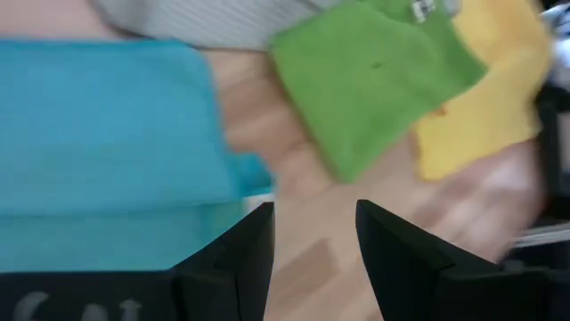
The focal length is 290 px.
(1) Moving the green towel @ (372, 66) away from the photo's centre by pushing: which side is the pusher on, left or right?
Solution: left
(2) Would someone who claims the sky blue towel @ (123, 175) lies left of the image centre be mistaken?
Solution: no
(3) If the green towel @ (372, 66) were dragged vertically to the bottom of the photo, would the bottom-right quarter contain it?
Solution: yes
